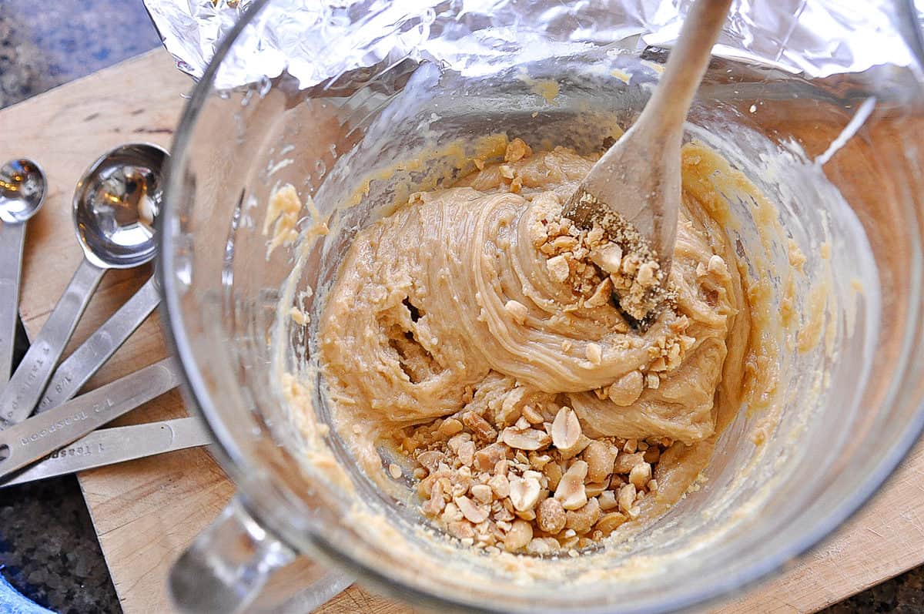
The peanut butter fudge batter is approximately 166 mm in width.
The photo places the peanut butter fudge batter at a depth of 461 mm.
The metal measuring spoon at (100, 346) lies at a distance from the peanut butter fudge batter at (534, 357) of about 181 mm.
